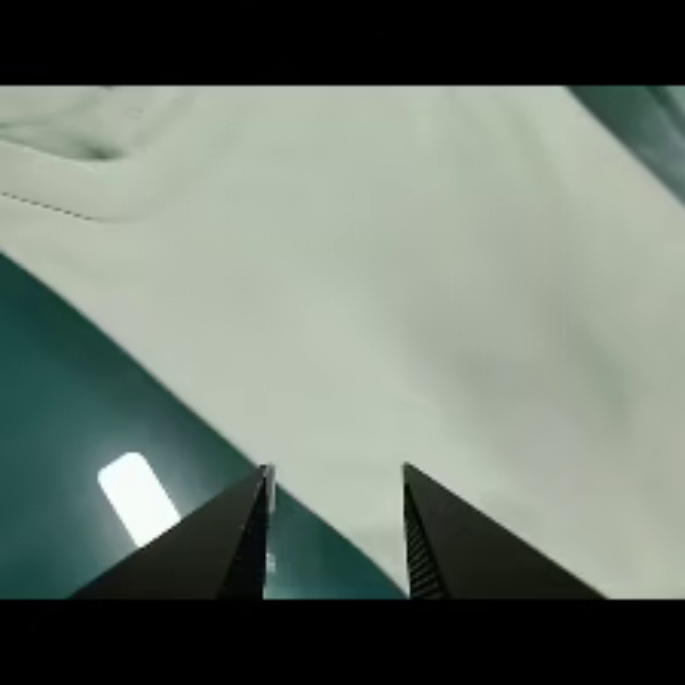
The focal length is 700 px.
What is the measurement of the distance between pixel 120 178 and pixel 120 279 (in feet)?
0.177

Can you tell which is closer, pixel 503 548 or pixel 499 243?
pixel 503 548

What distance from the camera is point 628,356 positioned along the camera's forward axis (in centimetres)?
37.7

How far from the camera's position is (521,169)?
38.0cm

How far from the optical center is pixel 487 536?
12.7cm

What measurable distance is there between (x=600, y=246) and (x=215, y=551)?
32.9cm

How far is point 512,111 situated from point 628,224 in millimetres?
89

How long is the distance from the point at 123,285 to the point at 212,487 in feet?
0.385

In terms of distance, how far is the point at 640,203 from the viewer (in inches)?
14.84

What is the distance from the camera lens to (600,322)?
378mm

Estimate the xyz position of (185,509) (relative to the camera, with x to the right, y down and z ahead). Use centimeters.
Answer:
(-6.0, 6.9, 37.5)

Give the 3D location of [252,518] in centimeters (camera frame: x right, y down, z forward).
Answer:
(-0.9, 2.8, 14.0)

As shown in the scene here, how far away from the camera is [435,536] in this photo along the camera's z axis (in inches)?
5.44

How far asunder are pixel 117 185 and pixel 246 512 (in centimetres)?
28.2

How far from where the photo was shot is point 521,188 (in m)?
0.380

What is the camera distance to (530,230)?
1.244 feet

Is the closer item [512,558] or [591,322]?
[512,558]

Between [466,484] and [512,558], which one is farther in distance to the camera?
[466,484]

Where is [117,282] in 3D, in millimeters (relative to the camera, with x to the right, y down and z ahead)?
(-95, -52, 373)

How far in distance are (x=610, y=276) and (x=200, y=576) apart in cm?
33.5

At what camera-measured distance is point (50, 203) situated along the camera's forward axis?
0.376 m
